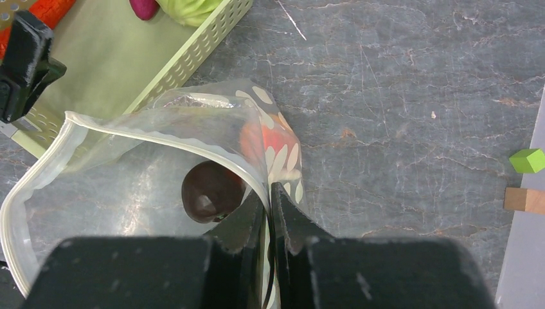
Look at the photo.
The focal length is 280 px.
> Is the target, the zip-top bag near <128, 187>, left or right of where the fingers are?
left
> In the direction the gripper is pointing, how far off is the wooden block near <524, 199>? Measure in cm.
9.8 centimeters
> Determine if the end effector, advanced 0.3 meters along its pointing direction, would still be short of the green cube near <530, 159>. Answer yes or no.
no
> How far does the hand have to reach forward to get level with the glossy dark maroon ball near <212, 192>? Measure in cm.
6.0 centimeters
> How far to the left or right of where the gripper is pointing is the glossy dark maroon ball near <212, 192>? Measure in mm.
55 millimeters to the left
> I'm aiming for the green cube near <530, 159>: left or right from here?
right
